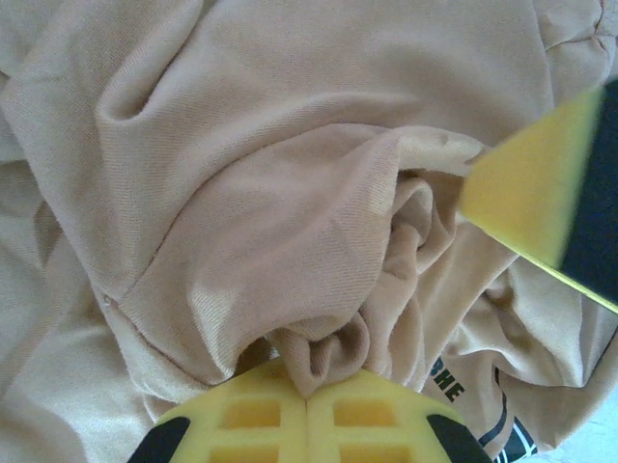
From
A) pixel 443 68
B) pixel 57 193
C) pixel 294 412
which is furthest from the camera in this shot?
pixel 443 68

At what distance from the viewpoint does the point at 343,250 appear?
78 mm

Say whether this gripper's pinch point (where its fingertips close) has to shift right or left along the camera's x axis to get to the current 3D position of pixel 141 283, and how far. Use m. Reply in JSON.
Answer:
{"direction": "left", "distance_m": 0.040}

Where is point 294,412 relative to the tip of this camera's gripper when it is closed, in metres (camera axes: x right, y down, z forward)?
(-0.002, -0.005, -0.029)

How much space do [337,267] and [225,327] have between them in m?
0.03

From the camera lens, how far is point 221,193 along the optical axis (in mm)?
92

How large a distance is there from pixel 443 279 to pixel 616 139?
70 mm

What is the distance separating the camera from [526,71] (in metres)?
0.14

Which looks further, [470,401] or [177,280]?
[470,401]

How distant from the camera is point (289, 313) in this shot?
0.235 feet

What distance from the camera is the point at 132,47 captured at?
0.302ft

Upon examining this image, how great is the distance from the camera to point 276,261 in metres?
0.08

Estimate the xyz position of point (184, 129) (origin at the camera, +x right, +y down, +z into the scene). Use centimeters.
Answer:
(-2.9, -2.5, 9.3)

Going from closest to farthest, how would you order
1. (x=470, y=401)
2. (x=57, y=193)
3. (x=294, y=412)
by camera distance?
(x=294, y=412) < (x=57, y=193) < (x=470, y=401)

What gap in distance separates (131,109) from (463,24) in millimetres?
112

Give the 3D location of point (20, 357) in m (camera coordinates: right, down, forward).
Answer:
(-0.072, 0.032, 0.096)

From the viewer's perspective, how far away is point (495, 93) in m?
0.13

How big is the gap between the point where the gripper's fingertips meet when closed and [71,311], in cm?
6.5

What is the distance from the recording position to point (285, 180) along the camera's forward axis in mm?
93

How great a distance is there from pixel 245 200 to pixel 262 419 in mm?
47

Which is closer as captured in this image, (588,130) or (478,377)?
(588,130)

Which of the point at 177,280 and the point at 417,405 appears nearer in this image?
the point at 417,405

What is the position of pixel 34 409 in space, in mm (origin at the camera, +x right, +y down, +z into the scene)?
(-70, 46, 98)

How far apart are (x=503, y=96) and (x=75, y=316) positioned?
0.502ft

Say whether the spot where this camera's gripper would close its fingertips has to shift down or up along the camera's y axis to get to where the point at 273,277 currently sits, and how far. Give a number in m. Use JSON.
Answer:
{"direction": "up", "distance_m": 0.026}

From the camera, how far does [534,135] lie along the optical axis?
0.255ft

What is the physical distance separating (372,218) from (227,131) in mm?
43
